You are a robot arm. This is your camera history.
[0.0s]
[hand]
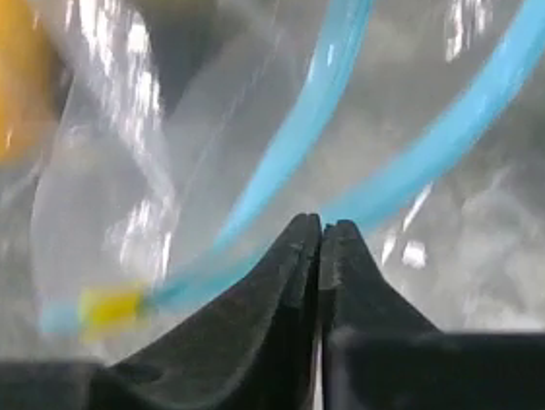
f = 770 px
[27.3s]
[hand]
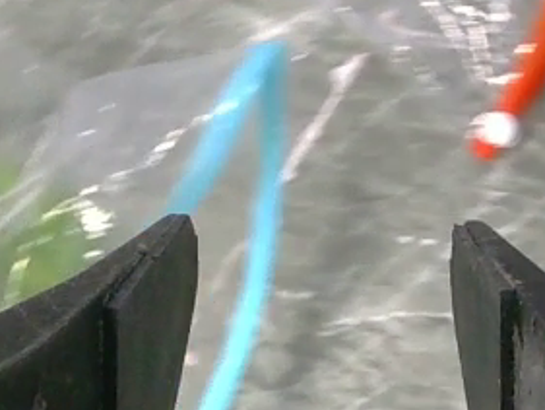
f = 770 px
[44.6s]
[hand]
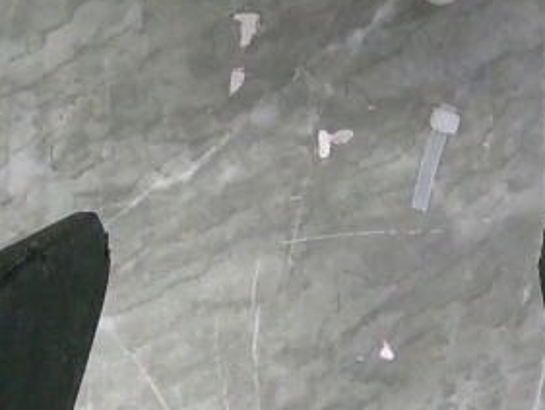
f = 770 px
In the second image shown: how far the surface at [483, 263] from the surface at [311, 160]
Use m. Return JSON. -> {"value_m": 0.276}
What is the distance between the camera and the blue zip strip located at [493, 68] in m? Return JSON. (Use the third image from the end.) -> {"value_m": 0.236}
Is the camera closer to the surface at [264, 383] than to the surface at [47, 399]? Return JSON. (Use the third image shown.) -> {"value": false}
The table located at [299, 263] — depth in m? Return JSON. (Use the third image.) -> {"value_m": 0.233}
